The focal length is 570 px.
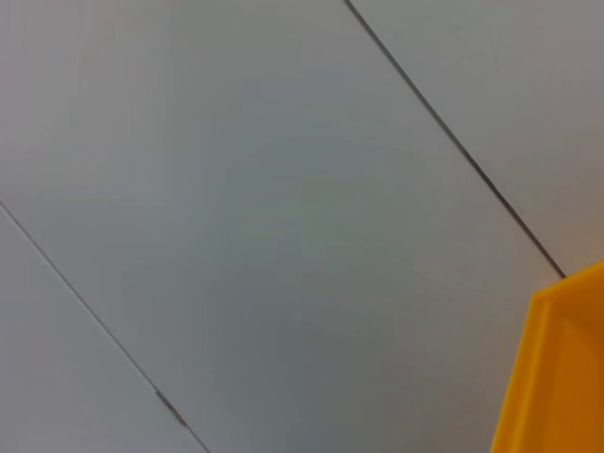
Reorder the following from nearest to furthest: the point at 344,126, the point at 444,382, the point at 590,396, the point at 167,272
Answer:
the point at 590,396 → the point at 344,126 → the point at 444,382 → the point at 167,272

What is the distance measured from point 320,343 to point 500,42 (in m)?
0.268

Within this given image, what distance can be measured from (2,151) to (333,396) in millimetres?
384

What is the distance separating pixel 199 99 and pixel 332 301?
0.187 metres

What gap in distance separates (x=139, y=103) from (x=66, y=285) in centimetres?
22.9

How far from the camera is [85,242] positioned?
547 millimetres

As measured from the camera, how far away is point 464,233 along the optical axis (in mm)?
387

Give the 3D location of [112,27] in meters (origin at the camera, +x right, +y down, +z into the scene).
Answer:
(-0.150, -0.154, 0.444)

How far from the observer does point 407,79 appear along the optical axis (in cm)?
36.6

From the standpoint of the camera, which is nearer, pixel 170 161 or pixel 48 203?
pixel 170 161

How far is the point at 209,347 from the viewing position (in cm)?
53.2

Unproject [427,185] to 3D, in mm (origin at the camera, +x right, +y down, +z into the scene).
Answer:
(80, -29, 385)

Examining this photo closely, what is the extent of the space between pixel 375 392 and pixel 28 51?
1.336 feet

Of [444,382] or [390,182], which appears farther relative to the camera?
[444,382]

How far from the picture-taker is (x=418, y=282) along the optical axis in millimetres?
416

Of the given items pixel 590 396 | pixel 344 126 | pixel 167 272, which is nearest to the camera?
pixel 590 396

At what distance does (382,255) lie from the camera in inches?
16.52

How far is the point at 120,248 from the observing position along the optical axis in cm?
53.1

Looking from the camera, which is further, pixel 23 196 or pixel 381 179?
pixel 23 196

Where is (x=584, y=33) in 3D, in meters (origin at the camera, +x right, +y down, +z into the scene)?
(0.152, -0.107, 0.317)

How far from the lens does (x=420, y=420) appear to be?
0.463 m

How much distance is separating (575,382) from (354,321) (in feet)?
0.555

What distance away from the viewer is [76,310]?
1.941 feet
